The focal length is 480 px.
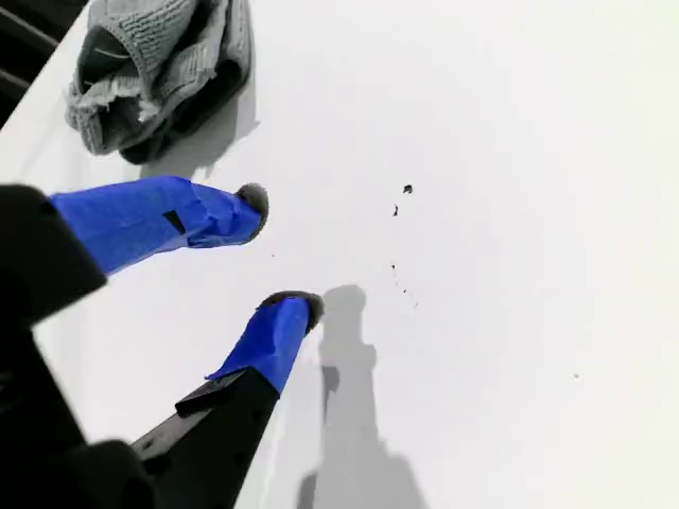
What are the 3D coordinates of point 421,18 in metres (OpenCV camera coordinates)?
(0.029, -0.087, 0.179)

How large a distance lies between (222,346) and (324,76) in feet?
0.410

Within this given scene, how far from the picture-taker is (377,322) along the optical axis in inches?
6.07

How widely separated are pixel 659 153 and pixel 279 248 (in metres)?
0.134

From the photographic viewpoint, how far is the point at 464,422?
0.126m

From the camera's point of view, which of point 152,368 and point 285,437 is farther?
point 152,368

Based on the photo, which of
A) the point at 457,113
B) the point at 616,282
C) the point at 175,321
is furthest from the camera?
the point at 175,321

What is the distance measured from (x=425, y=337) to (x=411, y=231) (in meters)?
0.035

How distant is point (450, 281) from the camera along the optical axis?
5.56 inches

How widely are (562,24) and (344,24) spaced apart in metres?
0.104

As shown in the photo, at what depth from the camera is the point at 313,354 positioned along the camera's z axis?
16.8 cm

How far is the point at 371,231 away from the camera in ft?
0.550

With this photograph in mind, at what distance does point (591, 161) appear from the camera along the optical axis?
0.403 feet

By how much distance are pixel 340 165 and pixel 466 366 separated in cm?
9.4

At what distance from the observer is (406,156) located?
16.7 cm

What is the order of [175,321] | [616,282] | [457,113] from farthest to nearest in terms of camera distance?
[175,321]
[457,113]
[616,282]

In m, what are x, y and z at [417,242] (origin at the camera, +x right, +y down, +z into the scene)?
(0.024, -0.004, 0.153)

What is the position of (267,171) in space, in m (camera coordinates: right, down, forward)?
(-0.035, -0.038, 0.220)

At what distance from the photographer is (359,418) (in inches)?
5.83

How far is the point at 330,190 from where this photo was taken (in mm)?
188

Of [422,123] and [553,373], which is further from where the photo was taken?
[422,123]

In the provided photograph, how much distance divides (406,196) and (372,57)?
0.222 ft

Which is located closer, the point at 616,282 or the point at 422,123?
the point at 616,282
